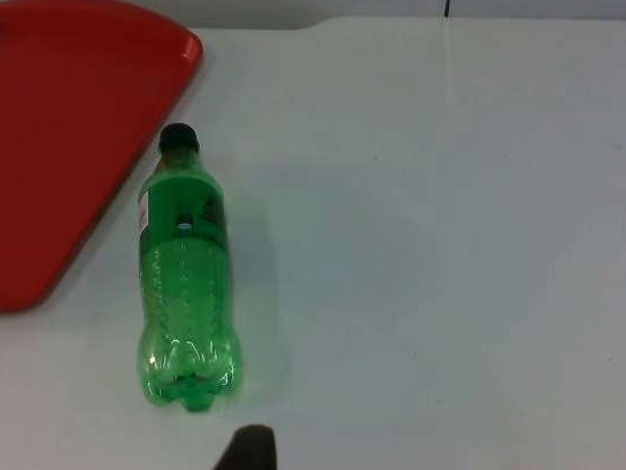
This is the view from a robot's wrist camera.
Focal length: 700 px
Because of the red tray at (x=59, y=85), which side of the frame is the risky lane, right or left?
left
Does the bottle at (x=188, y=359) appear somewhere other than left of the photo's centre?
no
